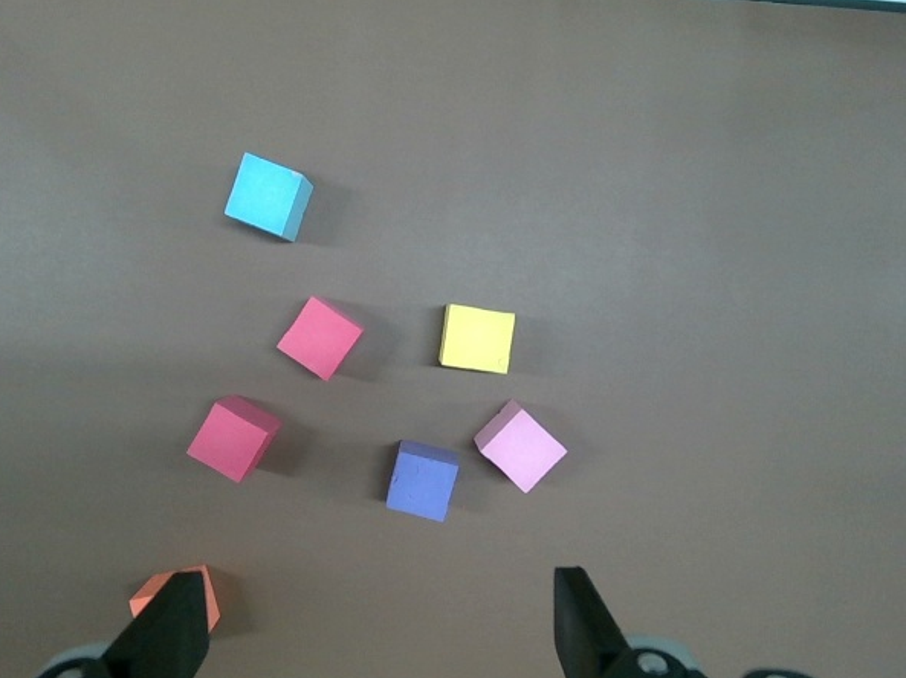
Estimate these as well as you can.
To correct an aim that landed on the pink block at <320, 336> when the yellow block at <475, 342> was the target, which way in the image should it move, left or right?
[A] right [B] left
[A] right
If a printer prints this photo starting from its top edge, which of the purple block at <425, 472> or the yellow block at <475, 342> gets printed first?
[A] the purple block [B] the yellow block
[B] the yellow block
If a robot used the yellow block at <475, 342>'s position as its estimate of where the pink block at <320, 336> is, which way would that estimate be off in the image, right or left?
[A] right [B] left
[A] right
